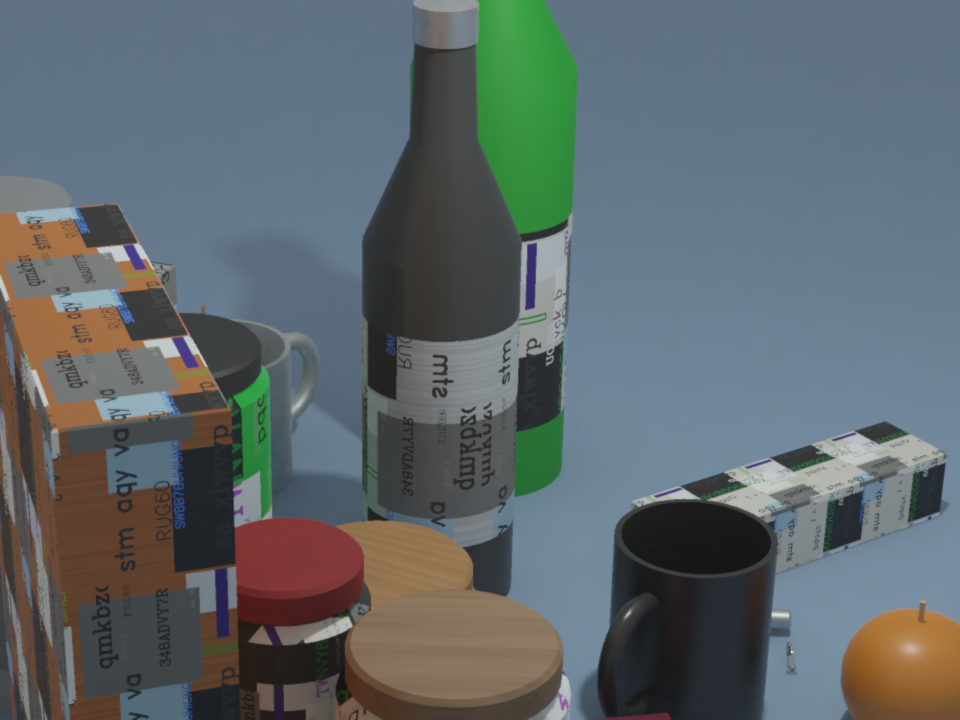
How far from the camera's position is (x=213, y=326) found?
1063mm

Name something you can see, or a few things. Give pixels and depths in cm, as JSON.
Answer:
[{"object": "jar", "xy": [295, 615], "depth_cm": 79.1}, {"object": "mug", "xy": [689, 618], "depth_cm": 93.7}]

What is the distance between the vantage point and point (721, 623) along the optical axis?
0.939m

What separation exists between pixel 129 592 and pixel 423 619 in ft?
0.499

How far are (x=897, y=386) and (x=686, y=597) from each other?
437 mm

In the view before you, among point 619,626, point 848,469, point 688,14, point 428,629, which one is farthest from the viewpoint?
point 688,14

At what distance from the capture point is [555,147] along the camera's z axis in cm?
111.2

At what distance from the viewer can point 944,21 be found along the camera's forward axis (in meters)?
2.112

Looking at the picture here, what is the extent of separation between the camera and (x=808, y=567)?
1119mm

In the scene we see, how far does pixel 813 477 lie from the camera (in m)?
1.127

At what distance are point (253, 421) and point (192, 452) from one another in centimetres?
38.8

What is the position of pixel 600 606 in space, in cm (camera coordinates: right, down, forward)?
(6.0, 12.4, 107.9)

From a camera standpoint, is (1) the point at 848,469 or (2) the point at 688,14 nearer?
(1) the point at 848,469

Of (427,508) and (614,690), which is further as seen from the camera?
(427,508)

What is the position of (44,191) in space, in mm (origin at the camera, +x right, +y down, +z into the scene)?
(-247, -95, 1218)

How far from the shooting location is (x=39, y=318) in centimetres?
70.5

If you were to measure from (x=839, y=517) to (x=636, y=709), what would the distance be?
0.223 metres

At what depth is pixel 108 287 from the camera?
2.397 ft
